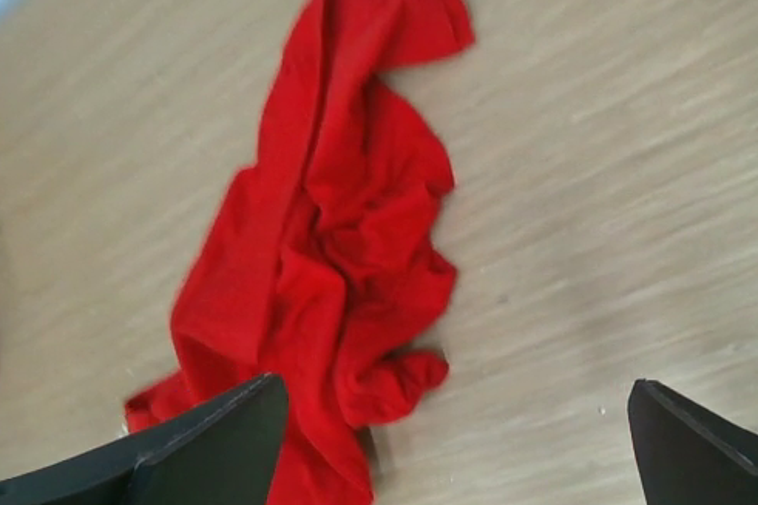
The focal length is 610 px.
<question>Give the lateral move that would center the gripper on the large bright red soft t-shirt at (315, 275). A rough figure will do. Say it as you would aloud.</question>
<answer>ninety-one millimetres to the left</answer>
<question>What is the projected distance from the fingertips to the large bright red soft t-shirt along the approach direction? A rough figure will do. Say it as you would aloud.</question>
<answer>one hundred eighty-one millimetres</answer>
